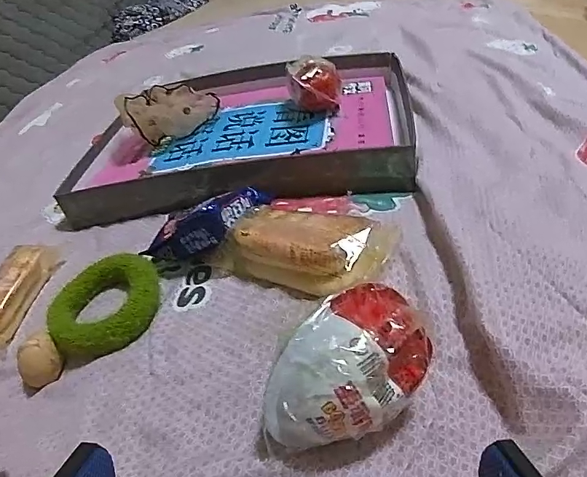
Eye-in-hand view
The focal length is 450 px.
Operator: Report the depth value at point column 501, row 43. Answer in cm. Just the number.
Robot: 53.7
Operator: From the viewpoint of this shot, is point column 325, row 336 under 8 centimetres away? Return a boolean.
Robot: false
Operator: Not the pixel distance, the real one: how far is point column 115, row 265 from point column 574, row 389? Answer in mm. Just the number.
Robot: 261
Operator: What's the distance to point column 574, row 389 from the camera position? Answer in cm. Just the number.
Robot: 14.1
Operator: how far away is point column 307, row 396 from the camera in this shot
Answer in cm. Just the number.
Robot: 14.1
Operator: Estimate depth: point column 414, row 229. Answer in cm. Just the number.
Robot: 26.7
